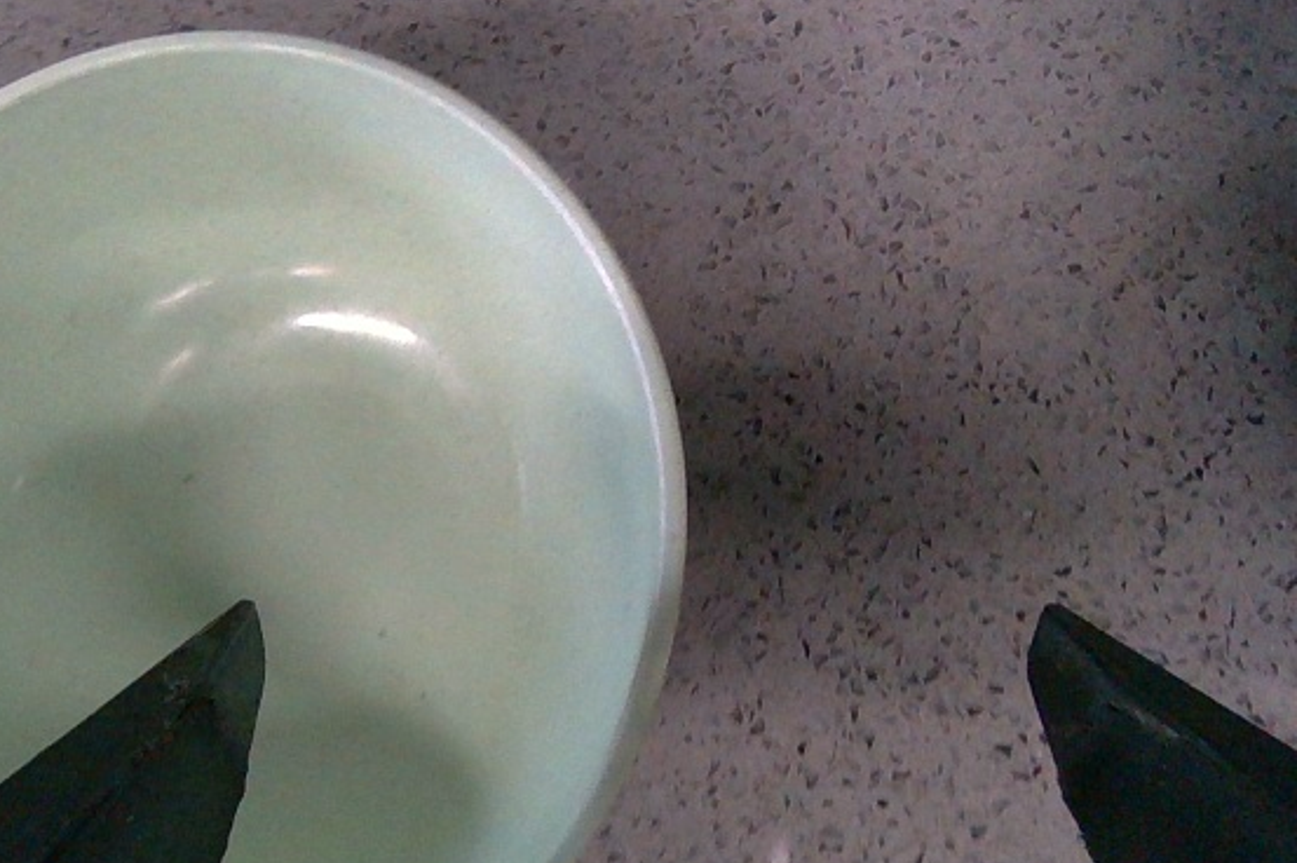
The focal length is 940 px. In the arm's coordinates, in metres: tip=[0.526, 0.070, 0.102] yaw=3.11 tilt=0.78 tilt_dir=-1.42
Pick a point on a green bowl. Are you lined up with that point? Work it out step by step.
Green bowl: at (214, 322)
Going straight down, the gripper lands at: (623, 626)
Error right in the image ≈ -0.074 m
Error up in the image ≈ 0.052 m
Image right, in the arm's axes = (cos(yaw), sin(yaw)) = (cos(3.11), sin(3.11)) = (-1.000, 0.032)
Image up, in the arm's axes = (-sin(yaw), cos(yaw)) = (-0.032, -1.000)
Move = error right × image right + error up × image up = -0.074 × (-1.000, 0.032) + 0.052 × (-0.032, -1.000) = (0.072, -0.054) m
Goal = tip + move = (0.526, 0.070) + (0.072, -0.054) = (0.598, 0.016) m
Distance to move = √(0.072² + (-0.054)²) = 0.090 m
Lined up (within 0.02 m)? 0.090 ≥ 0.02, so no
